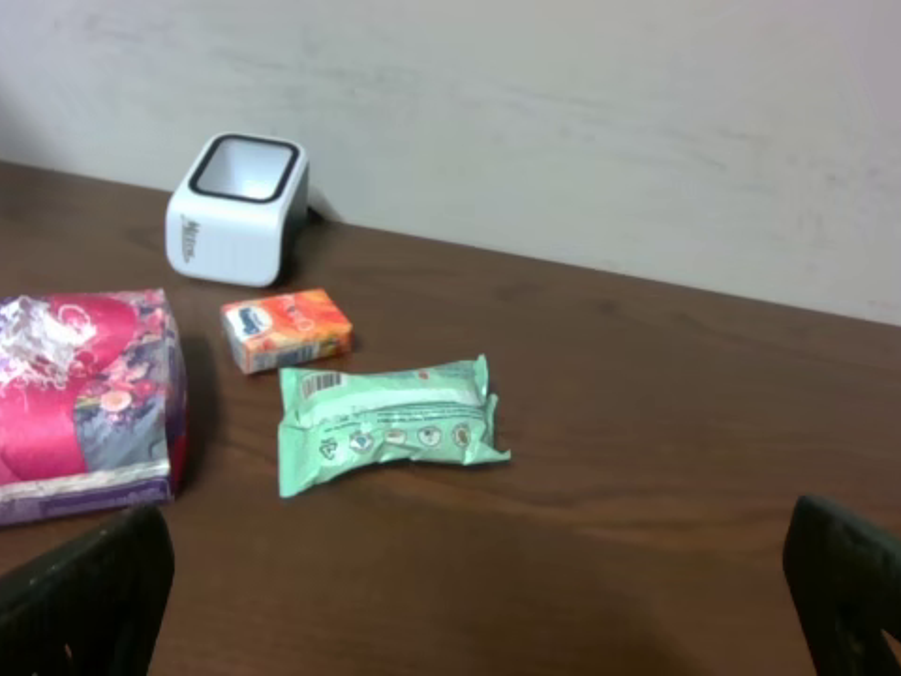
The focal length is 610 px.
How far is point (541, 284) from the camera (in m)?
0.568
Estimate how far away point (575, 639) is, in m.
0.263
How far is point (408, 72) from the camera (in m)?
0.540
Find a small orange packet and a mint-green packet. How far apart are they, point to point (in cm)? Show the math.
Small orange packet: pixel (290, 329), depth ≈ 39.1 cm
Mint-green packet: pixel (372, 419), depth ≈ 32.1 cm
Gap across the image ≈ 8.0 cm
Depth gap = 39.1 - 32.1 = 7.0 cm
Total distance = √(gap across the image² + depth gap²) = √(8.0² + 7.0²) = 10.6 cm
